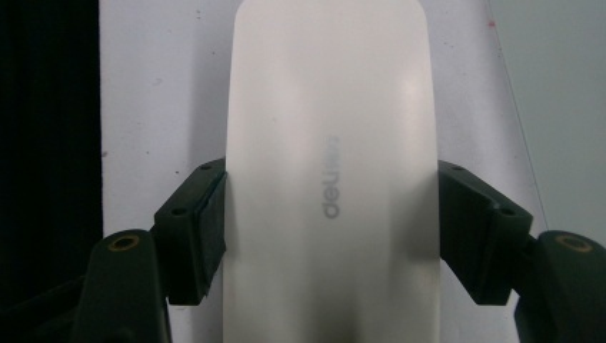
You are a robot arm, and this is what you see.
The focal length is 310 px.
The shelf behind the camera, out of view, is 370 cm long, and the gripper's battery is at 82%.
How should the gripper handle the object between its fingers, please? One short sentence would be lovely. Please hold it evenly by its two long sides, with gentle pressure so that it doesn't slip or get marked.
Looking at this photo, what's the depth of the spot at pixel (405, 182) in centimetres? A rough figure will do. 9
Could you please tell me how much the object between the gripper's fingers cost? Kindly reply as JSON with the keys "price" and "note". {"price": null, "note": "Sorry, the price can't be told from the photo."}
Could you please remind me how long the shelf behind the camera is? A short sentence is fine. The shelf behind the camera is 370 cm long.
Which of these two is further from the camera: the point at (332, 172), the spot at pixel (456, 297)? spot at pixel (456, 297)
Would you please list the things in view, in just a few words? White rounded object with lettering, black gripper fingers, pale speckled surface, grey-green panel, dark area.
